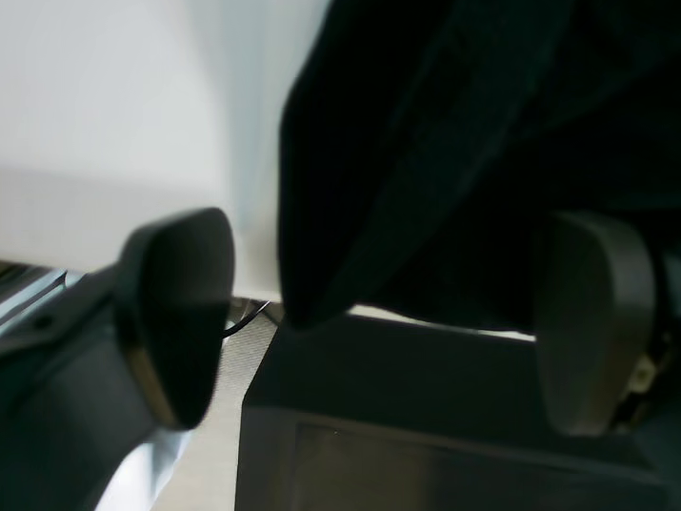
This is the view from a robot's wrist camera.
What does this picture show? A gripper's two dark fingers are on either side of black cloth draped over the edge of a white surface, with a dark boxy object below.
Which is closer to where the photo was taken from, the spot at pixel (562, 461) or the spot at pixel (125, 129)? spot at pixel (125, 129)
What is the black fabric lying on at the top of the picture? A white surface
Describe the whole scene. A piece of black fabric hangs over the edge of a white surface, between the two dark fingers of a gripper. Below it is a dark, box-like object standing on a light floor. A thin dark cable and some blurry pale and metallic-looking things can be seen towards the lower left.
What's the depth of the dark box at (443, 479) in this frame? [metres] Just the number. 0.488
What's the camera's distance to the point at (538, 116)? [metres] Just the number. 0.091
